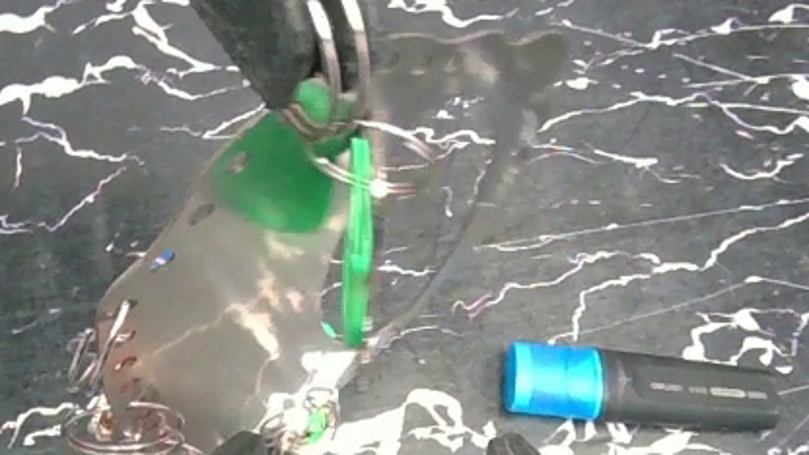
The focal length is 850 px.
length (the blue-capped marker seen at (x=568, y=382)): 10.6 cm
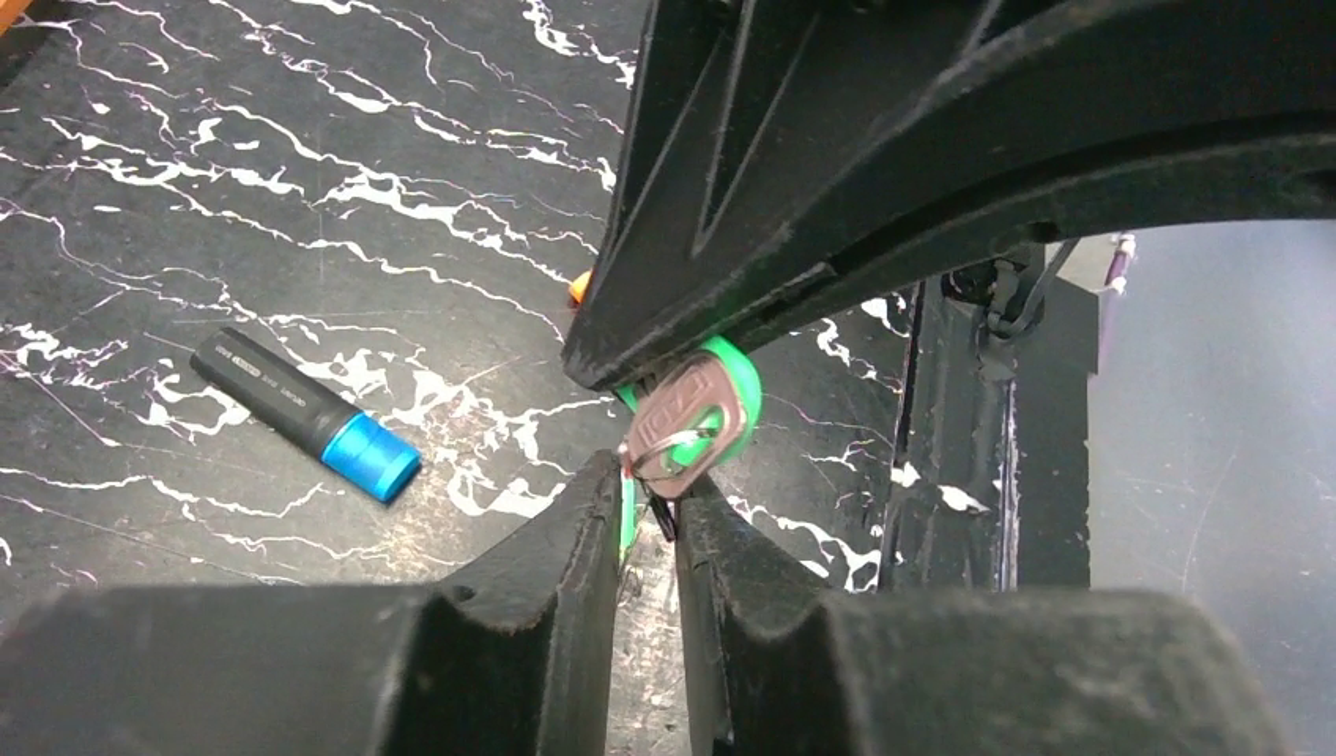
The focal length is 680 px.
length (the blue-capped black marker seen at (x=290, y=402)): 10.7 cm
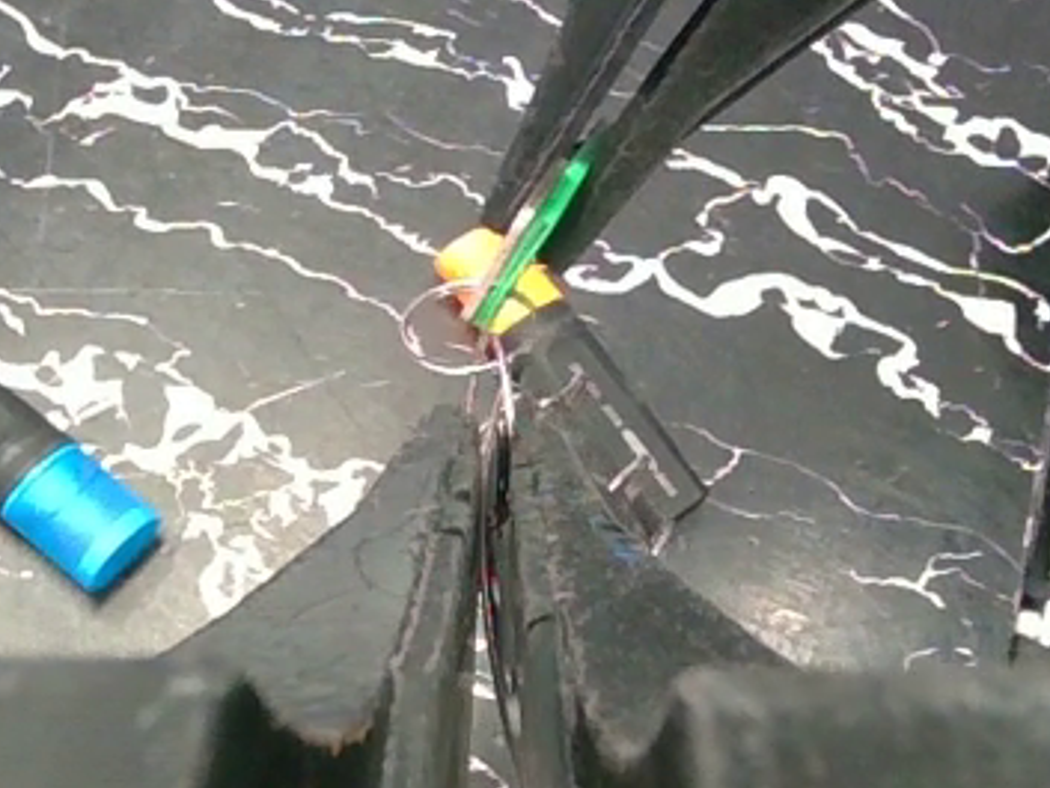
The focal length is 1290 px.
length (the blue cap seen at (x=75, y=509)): 3.6 cm
